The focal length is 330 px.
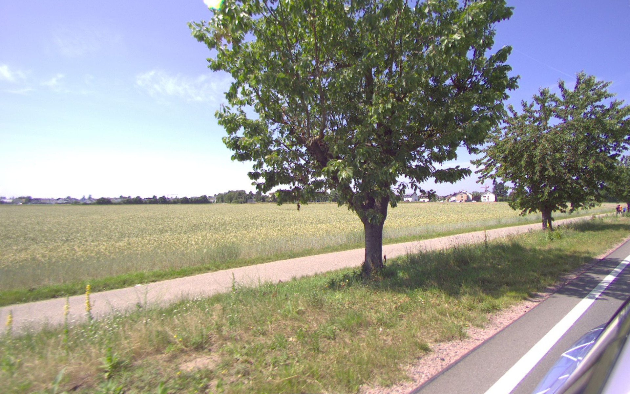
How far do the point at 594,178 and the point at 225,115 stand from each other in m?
18.5

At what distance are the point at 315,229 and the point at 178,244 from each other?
6.84m

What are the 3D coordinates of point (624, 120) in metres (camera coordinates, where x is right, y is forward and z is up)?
(14.61, 15.17, 3.27)

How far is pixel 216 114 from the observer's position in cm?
712

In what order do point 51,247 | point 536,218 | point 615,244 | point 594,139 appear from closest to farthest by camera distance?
point 615,244
point 51,247
point 594,139
point 536,218

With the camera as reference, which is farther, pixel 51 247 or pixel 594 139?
pixel 594 139

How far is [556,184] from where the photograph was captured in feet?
51.8

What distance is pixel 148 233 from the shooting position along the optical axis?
567 inches

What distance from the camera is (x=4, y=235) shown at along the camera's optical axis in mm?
14065

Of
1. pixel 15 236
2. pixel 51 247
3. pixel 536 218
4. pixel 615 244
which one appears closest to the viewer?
pixel 615 244

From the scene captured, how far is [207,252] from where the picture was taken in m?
12.3

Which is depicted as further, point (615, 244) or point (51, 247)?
point (51, 247)

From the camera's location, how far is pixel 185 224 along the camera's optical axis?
18686 millimetres

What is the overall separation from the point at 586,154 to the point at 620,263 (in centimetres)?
1104

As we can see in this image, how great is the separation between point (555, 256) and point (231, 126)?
842cm

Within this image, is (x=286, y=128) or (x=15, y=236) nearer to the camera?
(x=286, y=128)

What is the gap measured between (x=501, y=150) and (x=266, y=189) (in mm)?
16367

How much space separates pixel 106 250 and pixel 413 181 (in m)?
10.2

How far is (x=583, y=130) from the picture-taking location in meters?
15.2

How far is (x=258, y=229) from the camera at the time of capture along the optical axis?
1563cm

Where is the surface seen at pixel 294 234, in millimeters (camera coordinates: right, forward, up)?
(-752, 15468, -1893)

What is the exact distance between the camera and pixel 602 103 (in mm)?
15405

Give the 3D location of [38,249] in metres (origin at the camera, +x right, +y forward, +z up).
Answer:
(-9.41, 11.27, -1.88)
